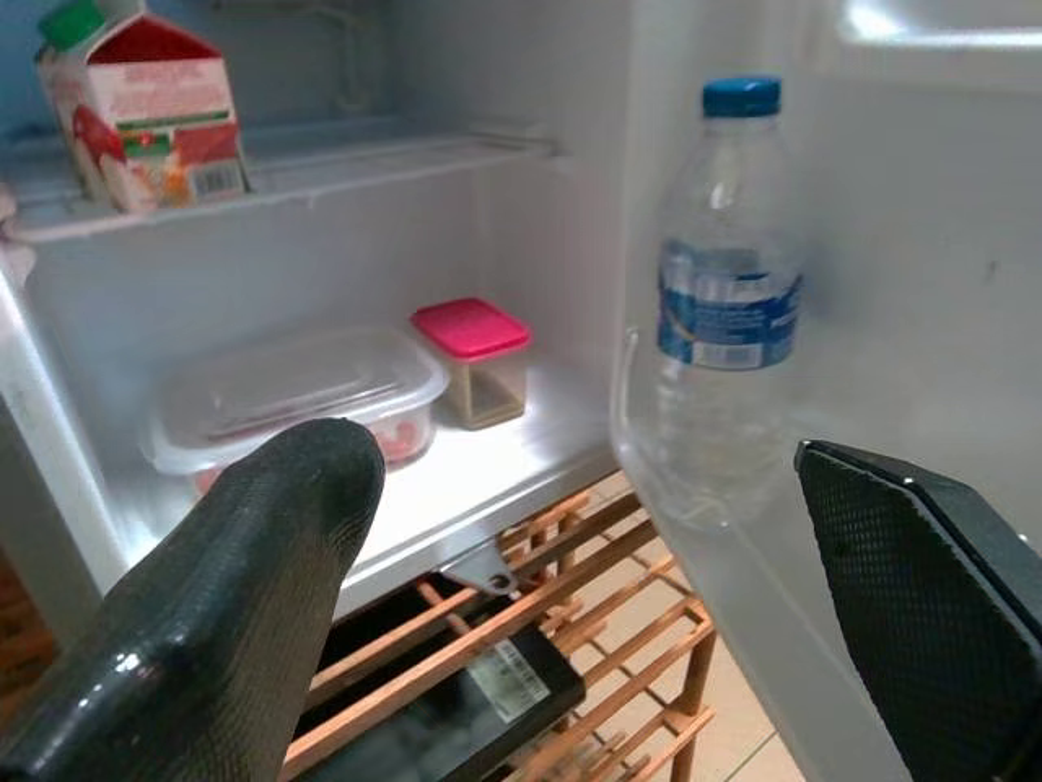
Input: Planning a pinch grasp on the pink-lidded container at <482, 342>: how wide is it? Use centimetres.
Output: About 6.3 centimetres.
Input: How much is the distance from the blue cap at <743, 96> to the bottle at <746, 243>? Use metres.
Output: About 0.066 metres.
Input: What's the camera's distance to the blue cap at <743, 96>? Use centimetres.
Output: About 29.6 centimetres.
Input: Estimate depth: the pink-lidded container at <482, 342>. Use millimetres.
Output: About 474 millimetres.
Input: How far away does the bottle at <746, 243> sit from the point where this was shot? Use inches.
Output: About 12.6 inches.
